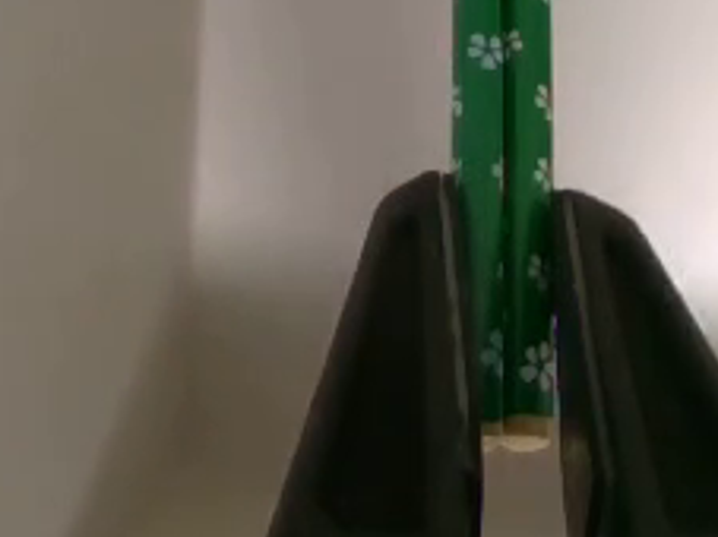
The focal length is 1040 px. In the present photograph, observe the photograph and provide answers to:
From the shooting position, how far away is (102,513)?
28.1 centimetres

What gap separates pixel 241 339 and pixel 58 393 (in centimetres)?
9.0

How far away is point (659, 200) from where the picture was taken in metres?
0.293

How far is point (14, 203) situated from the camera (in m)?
0.214

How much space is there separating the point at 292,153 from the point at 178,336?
6.6cm

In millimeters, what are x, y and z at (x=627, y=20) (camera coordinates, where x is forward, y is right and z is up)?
(278, 74, 68)

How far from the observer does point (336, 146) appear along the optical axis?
30.8cm

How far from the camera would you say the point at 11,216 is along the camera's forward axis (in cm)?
21.4

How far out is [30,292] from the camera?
227 mm

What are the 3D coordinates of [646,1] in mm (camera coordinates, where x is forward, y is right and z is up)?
(276, 79, 73)

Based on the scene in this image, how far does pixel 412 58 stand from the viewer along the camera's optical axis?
293 mm

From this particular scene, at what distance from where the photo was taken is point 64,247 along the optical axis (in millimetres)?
241

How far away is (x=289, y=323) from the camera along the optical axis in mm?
328

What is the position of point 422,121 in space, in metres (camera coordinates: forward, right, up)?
(0.299, 0.019, 0.043)
